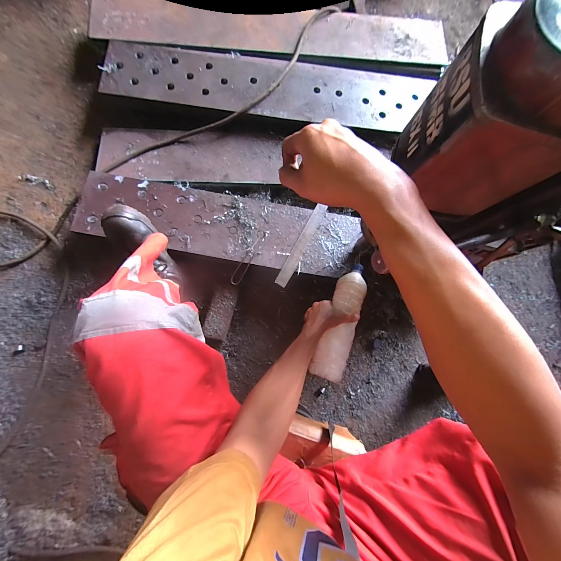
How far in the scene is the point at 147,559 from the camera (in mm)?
166

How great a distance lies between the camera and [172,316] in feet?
0.953

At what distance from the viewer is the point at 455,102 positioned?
0.252 m

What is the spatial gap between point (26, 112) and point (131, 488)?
1.154m

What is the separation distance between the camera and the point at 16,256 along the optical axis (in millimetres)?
741

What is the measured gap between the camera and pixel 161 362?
0.271 m

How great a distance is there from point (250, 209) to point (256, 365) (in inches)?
18.73

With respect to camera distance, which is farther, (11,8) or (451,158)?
(11,8)

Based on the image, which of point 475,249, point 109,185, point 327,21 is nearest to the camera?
point 475,249

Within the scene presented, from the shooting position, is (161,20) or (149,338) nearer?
(149,338)

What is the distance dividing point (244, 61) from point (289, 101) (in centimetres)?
19.6

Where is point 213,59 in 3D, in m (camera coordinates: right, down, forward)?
(-0.217, -0.719, 0.802)

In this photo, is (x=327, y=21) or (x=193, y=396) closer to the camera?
(x=193, y=396)

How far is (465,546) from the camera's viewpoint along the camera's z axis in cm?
32.9

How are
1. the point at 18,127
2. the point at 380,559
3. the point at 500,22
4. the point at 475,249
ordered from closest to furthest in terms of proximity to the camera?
the point at 500,22 → the point at 380,559 → the point at 475,249 → the point at 18,127

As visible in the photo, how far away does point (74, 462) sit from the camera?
0.683m

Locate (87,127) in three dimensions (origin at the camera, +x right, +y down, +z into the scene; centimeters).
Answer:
(-65.3, -51.9, 83.5)

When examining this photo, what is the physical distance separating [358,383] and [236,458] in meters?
0.618

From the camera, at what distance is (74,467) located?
68.1 cm

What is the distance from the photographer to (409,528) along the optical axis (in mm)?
369

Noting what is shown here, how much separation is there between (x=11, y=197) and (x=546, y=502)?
4.091ft

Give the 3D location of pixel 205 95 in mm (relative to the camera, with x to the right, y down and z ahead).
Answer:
(-235, -581, 776)

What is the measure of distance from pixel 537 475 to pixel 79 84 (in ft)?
4.484
